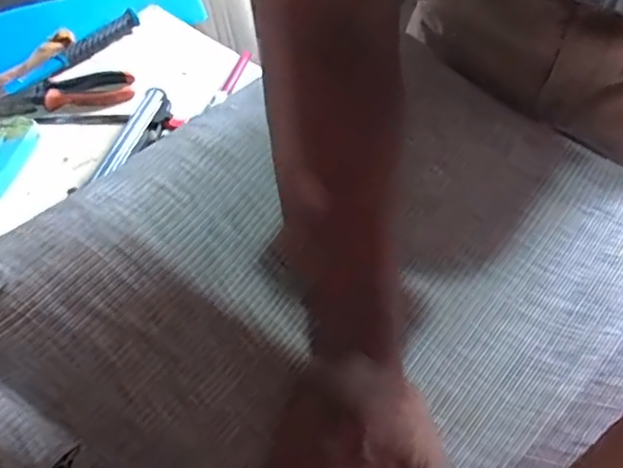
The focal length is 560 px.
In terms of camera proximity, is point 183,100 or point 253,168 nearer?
point 253,168

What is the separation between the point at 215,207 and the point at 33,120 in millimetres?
450

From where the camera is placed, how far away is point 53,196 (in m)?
0.68

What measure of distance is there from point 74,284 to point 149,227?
0.06 meters

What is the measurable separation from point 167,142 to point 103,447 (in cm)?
21.2

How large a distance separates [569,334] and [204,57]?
30.78 inches

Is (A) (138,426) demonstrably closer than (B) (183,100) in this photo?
Yes

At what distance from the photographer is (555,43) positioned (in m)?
0.56

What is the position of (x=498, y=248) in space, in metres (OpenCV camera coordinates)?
(0.151, 0.012, 0.449)

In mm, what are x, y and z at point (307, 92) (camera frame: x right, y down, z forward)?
(-2, -82, 323)

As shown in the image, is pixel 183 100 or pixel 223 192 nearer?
pixel 223 192

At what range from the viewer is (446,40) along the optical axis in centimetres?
58.5

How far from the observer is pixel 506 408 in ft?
1.24

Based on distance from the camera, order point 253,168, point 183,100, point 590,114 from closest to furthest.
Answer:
point 253,168, point 590,114, point 183,100

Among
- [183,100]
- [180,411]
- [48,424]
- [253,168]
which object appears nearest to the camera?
[48,424]

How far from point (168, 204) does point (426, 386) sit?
226 millimetres

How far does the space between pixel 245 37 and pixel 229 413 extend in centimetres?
91.6

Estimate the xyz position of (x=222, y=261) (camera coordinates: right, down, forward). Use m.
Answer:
(-0.063, 0.019, 0.393)

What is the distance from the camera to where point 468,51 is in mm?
588

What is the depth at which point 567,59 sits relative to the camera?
1.765 feet

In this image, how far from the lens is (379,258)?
36.1 cm

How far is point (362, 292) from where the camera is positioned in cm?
36.0

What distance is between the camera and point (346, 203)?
1.149 ft
